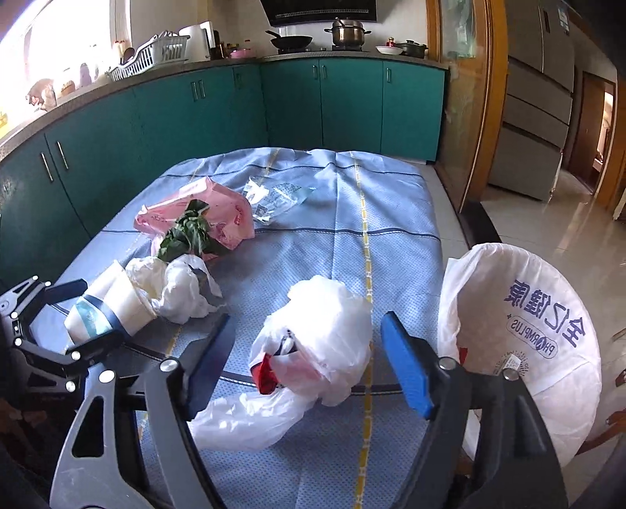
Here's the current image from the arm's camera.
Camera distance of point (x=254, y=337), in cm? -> 17.4cm or so.
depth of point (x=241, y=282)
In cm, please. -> Roughly 21.5cm.
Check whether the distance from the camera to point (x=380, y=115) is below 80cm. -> No.
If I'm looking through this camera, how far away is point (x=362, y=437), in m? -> Estimated at 0.116m.
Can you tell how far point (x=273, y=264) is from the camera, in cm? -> 22.9cm or so.
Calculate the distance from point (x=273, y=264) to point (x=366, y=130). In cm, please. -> They're about 159.4cm apart.
